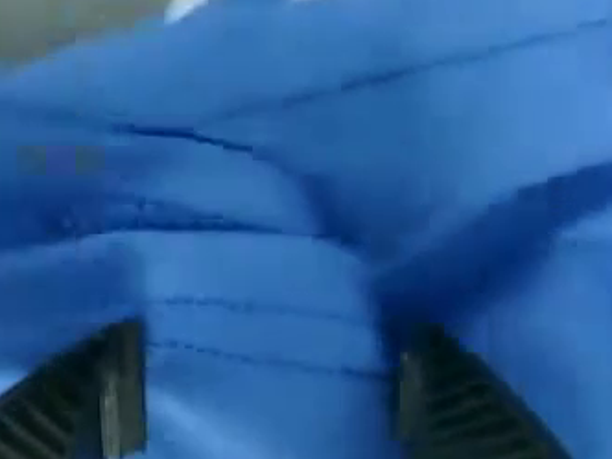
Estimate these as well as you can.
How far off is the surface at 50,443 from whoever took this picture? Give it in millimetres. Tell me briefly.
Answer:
The camera sees the surface at 50,443 at a depth of 102 millimeters.
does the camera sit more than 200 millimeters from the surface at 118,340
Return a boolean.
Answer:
false
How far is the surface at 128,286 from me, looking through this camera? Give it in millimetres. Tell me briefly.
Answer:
The surface at 128,286 is at a depth of 130 millimeters.
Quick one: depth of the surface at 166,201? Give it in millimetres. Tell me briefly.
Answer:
The camera is separated from the surface at 166,201 by 129 millimeters.
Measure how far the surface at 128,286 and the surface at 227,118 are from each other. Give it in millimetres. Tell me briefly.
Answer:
From the surface at 128,286 to the surface at 227,118 it is 31 millimeters.
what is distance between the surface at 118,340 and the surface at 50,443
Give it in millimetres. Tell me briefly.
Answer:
As the crow flies, the surface at 118,340 to the surface at 50,443 is 26 millimeters.
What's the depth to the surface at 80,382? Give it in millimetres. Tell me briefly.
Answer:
The surface at 80,382 is at a depth of 114 millimeters.
